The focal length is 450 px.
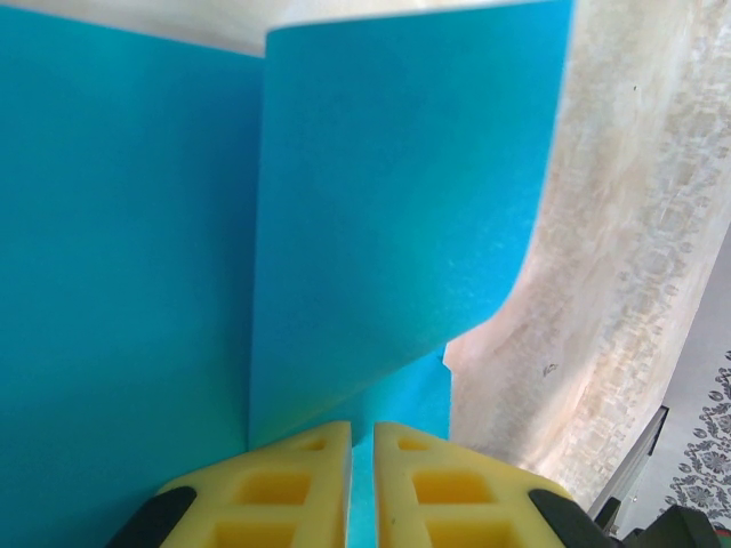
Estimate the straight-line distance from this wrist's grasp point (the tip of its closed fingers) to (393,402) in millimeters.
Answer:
13

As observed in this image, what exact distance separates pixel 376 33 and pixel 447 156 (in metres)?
0.029

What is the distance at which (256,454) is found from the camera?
0.074 meters

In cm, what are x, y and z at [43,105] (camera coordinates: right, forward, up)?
(-3.0, 4.2, 1.6)

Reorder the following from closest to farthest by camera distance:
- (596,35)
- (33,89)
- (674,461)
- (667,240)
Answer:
(33,89) → (596,35) → (667,240) → (674,461)

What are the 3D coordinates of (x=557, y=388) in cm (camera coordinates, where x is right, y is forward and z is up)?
(8.8, 19.8, -4.9)

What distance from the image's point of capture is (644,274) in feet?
0.823

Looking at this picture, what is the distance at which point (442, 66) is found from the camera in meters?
0.080

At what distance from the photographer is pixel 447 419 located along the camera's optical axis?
128 mm

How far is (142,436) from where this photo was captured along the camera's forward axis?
0.198ft

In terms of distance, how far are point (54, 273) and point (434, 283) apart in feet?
0.235

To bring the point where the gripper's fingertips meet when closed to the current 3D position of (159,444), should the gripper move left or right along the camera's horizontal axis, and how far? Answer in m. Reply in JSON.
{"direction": "left", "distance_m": 0.029}

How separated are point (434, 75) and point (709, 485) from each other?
77.7 centimetres

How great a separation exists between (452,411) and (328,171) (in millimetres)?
87

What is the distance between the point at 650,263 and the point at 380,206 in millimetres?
238

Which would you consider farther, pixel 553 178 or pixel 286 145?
pixel 553 178

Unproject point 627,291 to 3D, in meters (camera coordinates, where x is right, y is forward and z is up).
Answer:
(0.142, 0.234, -0.007)

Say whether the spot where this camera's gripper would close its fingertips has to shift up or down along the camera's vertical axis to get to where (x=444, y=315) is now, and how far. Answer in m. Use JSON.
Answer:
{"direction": "up", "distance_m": 0.025}

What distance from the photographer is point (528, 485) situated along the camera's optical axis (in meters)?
0.065

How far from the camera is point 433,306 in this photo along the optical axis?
0.102m

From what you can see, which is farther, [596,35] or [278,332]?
[596,35]

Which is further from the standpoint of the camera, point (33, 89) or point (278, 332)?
point (278, 332)

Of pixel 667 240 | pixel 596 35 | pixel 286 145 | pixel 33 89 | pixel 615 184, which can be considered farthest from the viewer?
pixel 667 240

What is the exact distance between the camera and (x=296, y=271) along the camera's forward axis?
0.072 m

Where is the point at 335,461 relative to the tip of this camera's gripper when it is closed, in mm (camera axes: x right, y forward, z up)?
(-4, -22, 5)

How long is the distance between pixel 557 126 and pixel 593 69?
0.022 m

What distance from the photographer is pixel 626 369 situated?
0.305m
